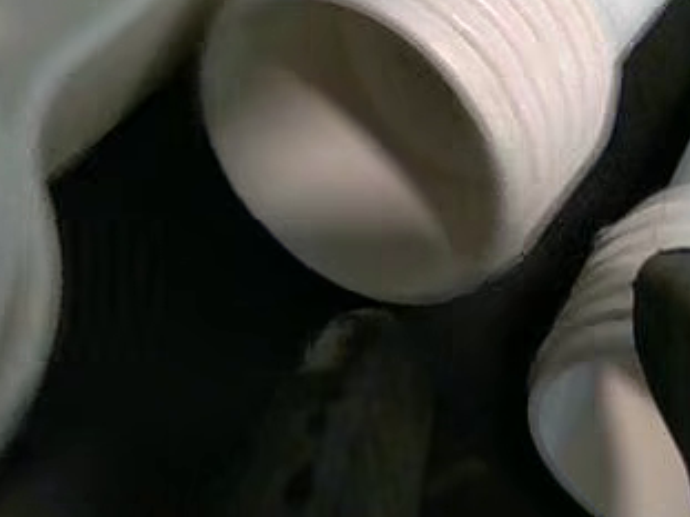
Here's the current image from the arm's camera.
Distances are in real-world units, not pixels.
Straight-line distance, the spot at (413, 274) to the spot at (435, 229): 0.6 centimeters.
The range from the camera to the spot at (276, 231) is 11.7 centimeters.
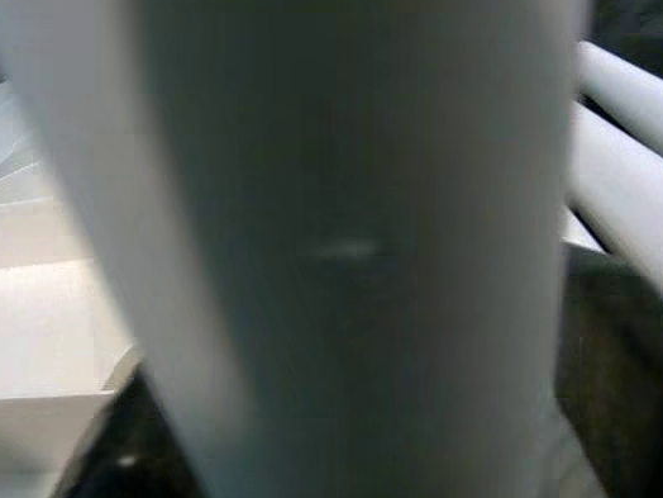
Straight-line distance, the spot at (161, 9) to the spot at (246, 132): 1.5 centimeters.
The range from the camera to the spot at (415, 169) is 5.2 centimeters.
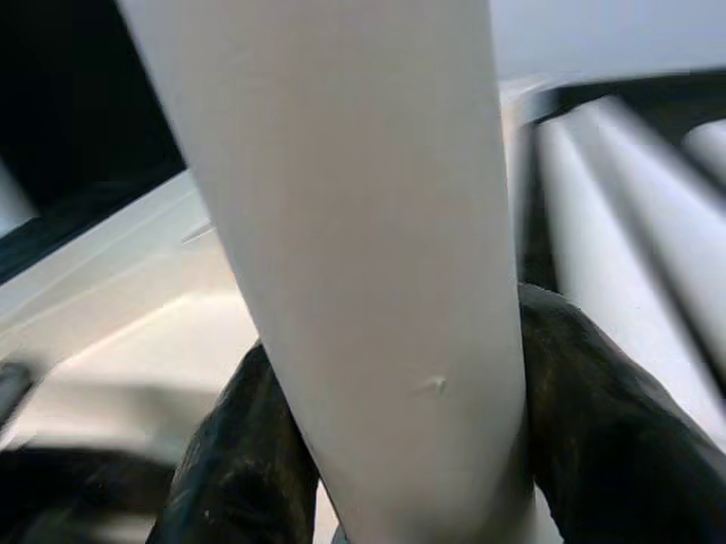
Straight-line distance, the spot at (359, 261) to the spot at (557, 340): 3.3 centimeters.
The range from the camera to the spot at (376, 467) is 6.2 centimeters.
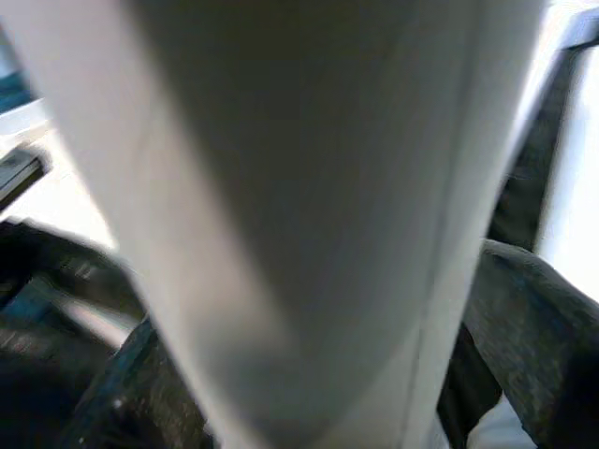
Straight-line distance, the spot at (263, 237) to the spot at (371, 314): 2.1 centimeters.
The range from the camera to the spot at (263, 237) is 6.1 centimeters.
